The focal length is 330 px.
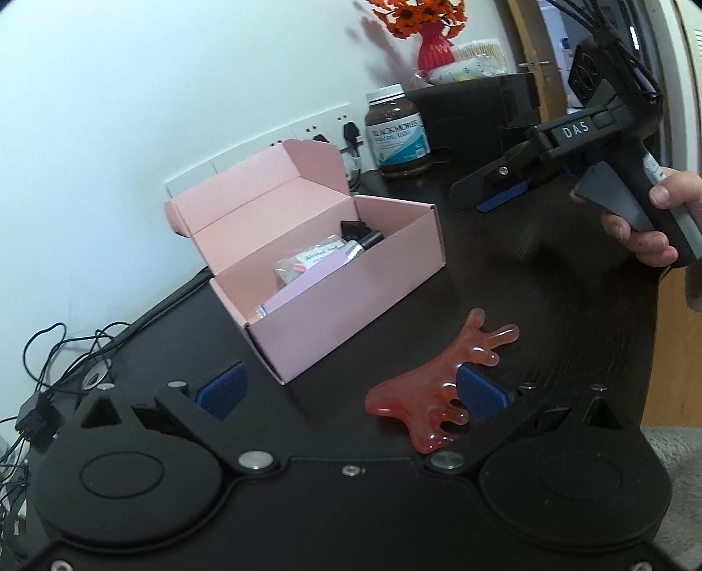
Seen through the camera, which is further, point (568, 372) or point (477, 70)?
point (477, 70)

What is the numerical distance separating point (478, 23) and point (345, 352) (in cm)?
139.9

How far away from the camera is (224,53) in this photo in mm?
446

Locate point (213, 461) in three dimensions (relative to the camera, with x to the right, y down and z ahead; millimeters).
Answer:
(-27, 34, 54)

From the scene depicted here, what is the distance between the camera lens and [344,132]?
63.1cm

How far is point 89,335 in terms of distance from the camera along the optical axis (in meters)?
0.395

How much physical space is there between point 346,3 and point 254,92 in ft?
1.206

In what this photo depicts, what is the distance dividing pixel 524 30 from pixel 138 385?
173.7cm

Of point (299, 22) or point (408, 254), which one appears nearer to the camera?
point (408, 254)

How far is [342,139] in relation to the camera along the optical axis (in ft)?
2.087

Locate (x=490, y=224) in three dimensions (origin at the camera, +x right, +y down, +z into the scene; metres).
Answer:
(0.148, -0.066, 0.323)

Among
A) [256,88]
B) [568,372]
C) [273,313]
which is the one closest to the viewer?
[568,372]

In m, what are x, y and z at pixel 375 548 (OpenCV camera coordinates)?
(0.003, 0.038, 0.037)

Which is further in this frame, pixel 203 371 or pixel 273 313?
pixel 203 371

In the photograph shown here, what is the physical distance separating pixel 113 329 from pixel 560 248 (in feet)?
1.952

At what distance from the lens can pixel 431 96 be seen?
1.672 ft

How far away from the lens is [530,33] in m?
0.996

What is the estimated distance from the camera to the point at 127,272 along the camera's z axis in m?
0.428

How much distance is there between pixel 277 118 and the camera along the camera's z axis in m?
0.544

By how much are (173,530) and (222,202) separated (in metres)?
0.399

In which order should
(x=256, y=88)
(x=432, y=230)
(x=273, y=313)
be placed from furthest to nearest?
(x=256, y=88)
(x=432, y=230)
(x=273, y=313)

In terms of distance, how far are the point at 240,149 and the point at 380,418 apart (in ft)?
1.637

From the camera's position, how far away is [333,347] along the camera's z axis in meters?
0.238
